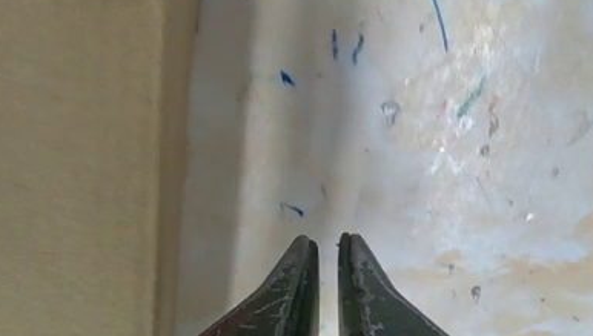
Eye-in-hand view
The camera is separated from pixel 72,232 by 13.3 centimeters.
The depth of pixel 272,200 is 16.9 centimeters.
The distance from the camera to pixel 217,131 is 16.3 centimeters.
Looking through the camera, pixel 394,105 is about 15.8 centimeters away.
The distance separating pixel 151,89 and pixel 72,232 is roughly 3.3 centimeters.
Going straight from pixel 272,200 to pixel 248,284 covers 2.6 centimeters.
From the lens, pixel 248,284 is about 17.8 centimeters away.
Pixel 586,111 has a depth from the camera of 15.6 centimeters.
